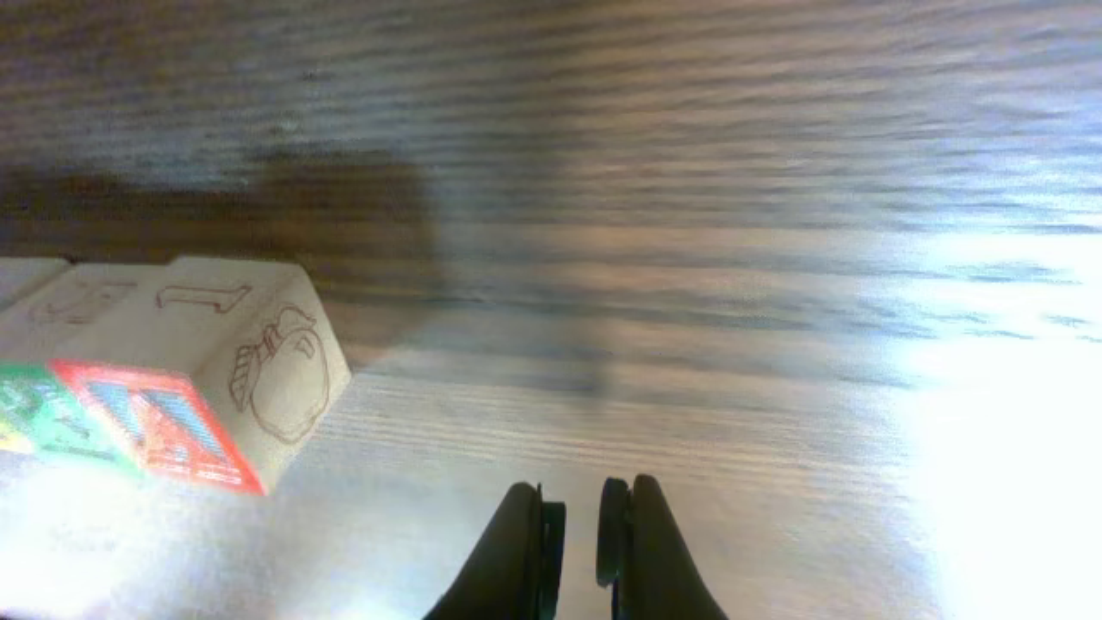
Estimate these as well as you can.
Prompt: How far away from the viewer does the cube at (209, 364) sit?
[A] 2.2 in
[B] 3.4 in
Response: B

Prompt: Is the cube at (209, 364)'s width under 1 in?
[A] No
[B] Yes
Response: A

